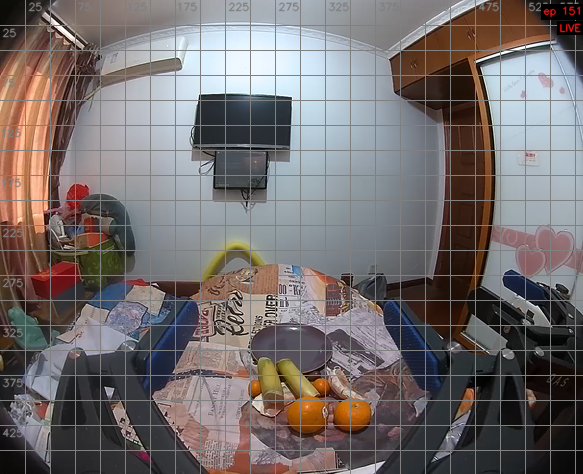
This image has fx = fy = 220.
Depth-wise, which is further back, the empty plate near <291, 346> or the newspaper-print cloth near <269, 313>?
The more distant is the newspaper-print cloth.
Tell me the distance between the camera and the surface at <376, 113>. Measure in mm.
1753mm from the camera.
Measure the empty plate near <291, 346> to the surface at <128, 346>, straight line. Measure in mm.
I'd say 505mm.
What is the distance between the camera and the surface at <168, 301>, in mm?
Depth: 979mm.
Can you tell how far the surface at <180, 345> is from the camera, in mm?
Approximately 86mm.
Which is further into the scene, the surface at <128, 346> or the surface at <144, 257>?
The surface at <144, 257>.
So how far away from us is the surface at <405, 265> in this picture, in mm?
The camera is 2161mm from the surface at <405, 265>.
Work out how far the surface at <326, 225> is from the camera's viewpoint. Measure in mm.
The surface at <326, 225> sits about 1852mm away.
